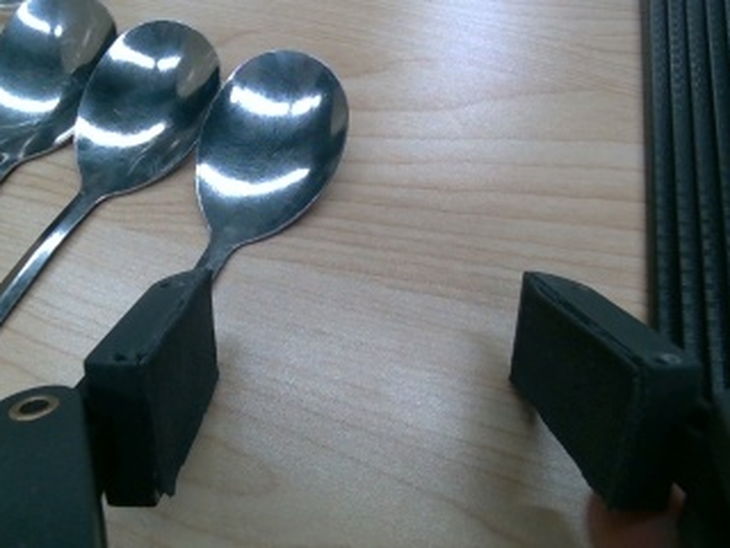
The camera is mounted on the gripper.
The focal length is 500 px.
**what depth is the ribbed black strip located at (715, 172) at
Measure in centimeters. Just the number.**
14.2

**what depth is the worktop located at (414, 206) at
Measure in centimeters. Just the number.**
13.1

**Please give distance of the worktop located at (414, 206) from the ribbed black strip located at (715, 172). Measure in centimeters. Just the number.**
8.4

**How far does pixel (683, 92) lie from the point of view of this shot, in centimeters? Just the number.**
15.8

